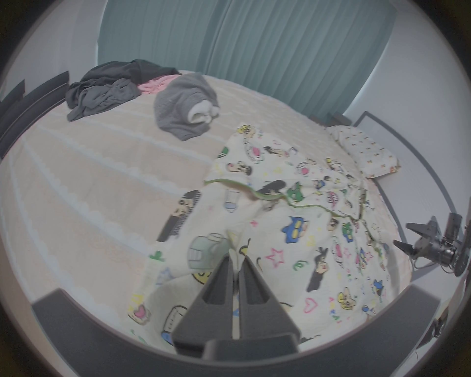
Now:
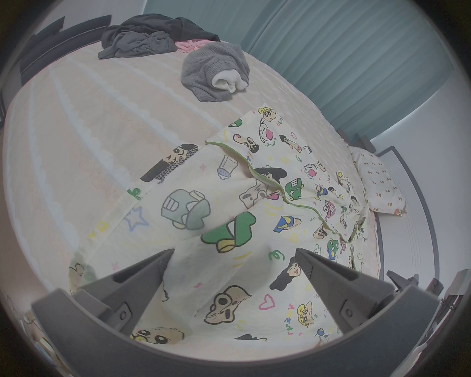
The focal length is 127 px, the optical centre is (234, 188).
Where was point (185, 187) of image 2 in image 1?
[201, 233]
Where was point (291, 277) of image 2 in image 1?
[321, 274]
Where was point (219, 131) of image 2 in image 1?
[212, 166]
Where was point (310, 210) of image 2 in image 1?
[316, 208]
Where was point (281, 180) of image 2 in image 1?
[282, 190]
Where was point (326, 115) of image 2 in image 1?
[295, 107]
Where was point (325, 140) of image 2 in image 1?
[304, 133]
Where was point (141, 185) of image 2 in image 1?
[159, 246]
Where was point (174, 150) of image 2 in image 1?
[179, 202]
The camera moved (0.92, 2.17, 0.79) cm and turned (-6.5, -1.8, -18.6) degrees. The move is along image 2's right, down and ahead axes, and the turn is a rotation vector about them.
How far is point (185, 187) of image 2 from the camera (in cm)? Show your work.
In image 1: (201, 233)
Lens distortion: small
Without the rotation = (201, 233) rotated by (6.5, 1.8, 18.6) degrees = (196, 206)
Disparity in y = 206 - 187 = 19 px
Pixels from centre = 206 - 188 = 18 px
Depth = (focal length * move down - pixels from centre * move ahead) / disparity = (127 * 2.17 - 18 * 0.79) / 19 = (275.59 - 14.22) / 19 = 261.37 / 19 = 13.8 cm
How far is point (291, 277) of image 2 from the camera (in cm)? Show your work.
In image 1: (321, 274)
Lens distortion: too large to triangulate
Depth: about 13.8 cm
